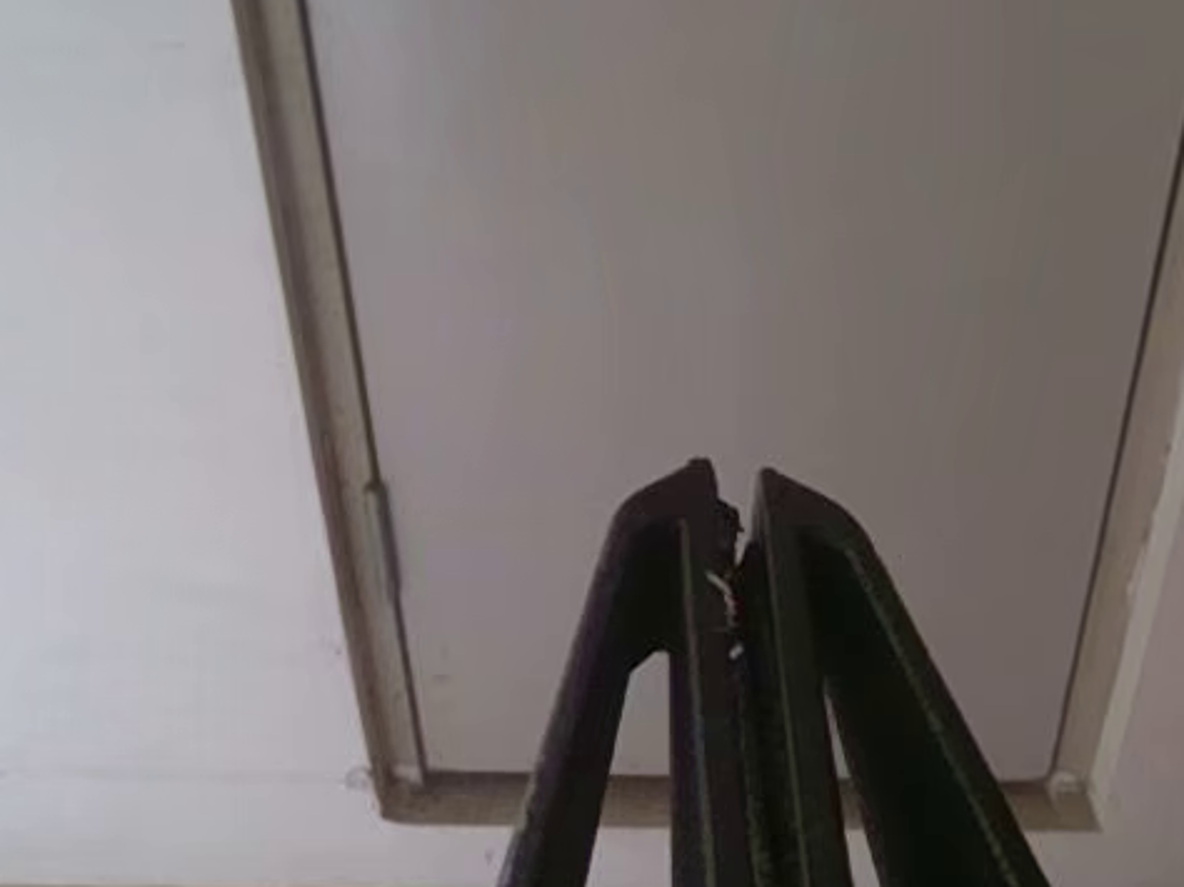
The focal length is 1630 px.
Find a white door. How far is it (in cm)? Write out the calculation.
Position in the image: (760, 176)
Edges: (335, 231), (1162, 231)
Apparent size = 1162 − 335 = 827 px
Real size ≈ 50.5 cm
Distance = focal length × real size / apparent size = 1630 × 50.5 / 827 = 99.5 cm
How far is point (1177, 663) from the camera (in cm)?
116.3
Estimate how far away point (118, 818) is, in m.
1.35
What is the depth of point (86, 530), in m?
1.15
